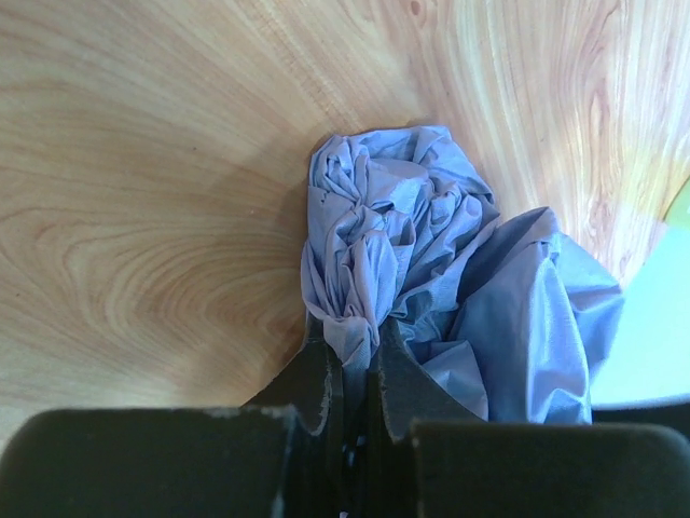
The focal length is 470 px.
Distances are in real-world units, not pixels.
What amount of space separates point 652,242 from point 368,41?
692 mm

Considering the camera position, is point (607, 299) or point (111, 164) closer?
point (111, 164)

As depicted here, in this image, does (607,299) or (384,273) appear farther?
(607,299)

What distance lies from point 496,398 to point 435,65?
10.7 centimetres

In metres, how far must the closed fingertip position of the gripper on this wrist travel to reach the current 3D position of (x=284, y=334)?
0.03

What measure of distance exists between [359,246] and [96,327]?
6.5 cm

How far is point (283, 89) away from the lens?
4.45 inches

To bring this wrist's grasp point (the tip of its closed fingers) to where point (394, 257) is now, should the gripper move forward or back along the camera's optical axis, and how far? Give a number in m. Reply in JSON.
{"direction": "back", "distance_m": 0.025}

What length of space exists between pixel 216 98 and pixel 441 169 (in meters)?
0.08

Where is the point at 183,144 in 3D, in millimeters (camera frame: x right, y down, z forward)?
(-35, -25, 103)

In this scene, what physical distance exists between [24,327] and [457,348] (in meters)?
0.12

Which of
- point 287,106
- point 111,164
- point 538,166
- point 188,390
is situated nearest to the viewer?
point 111,164

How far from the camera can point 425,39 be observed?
0.14m

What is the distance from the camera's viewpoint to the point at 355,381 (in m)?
0.09

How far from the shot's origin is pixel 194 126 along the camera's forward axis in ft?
0.34

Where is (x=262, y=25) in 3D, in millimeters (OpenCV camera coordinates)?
(-18, -51, 102)

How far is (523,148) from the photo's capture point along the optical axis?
219mm

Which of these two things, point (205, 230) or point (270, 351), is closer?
point (205, 230)

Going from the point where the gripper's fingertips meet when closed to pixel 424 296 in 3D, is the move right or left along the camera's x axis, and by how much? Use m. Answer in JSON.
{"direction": "right", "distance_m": 0.021}

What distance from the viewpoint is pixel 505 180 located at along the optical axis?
22.1cm

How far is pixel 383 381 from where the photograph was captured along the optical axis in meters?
0.09

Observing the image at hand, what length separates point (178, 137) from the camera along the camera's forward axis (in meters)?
0.10

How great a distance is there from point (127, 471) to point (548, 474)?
28 mm

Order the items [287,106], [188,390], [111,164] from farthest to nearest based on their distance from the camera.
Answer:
[188,390] > [287,106] > [111,164]

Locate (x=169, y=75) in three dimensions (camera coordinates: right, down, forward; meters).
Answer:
(-0.035, -0.037, 0.094)

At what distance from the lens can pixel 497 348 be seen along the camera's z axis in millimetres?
145

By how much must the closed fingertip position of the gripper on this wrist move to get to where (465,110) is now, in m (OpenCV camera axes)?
(0.040, -0.073, 0.021)
